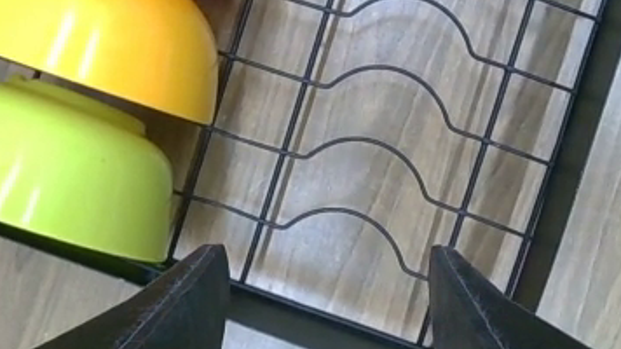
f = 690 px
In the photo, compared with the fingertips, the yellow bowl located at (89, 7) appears higher.
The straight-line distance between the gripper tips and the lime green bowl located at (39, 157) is 0.139 m.
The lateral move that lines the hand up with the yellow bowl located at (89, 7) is 0.089 m to the left.
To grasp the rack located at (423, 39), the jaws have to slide right.
